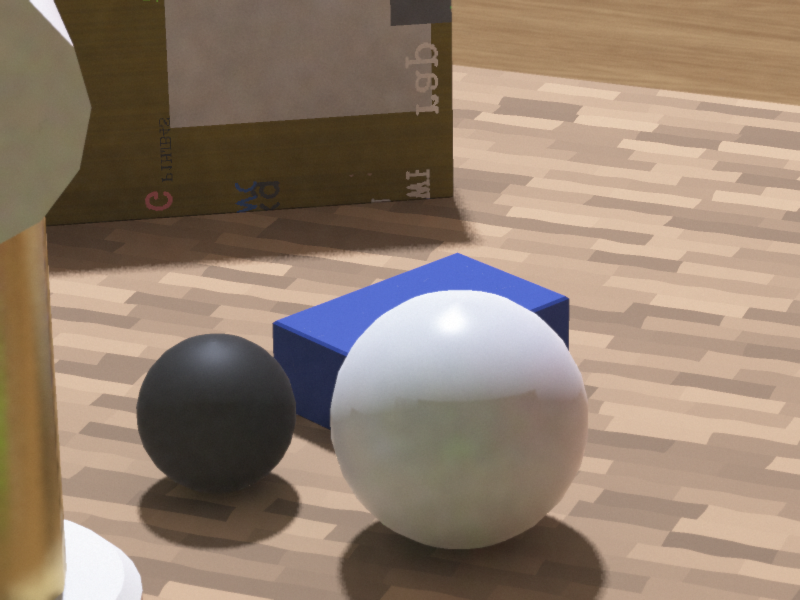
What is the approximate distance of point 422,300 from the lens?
868 mm

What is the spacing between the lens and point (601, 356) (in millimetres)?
992

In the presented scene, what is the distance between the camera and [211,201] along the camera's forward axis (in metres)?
1.094

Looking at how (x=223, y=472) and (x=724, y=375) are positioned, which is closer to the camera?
(x=223, y=472)

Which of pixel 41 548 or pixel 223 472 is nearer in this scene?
pixel 41 548

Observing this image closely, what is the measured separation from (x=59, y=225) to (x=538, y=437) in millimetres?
285

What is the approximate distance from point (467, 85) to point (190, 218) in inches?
5.96

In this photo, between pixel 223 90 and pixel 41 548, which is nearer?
pixel 41 548

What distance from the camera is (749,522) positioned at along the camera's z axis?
89.4cm

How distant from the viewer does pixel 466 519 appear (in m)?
0.855

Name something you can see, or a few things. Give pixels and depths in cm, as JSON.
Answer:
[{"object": "ball", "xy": [459, 419], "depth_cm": 84.4}]

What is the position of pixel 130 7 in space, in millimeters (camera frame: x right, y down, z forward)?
(-84, -92, 1064)

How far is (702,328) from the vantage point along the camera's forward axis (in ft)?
3.310

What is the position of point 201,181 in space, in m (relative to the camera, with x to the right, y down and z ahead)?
(-0.064, -0.038, 1.091)

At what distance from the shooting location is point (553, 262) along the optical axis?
105.6 centimetres

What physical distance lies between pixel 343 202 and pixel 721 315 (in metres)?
0.146

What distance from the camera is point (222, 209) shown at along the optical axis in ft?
3.595

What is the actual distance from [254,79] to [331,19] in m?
0.031
